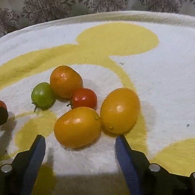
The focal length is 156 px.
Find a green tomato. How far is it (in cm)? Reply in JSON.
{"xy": [43, 95], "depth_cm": 17.2}
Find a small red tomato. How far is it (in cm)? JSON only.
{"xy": [84, 98], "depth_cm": 15.3}
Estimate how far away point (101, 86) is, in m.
0.183
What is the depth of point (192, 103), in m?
0.134
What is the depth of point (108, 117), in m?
0.126
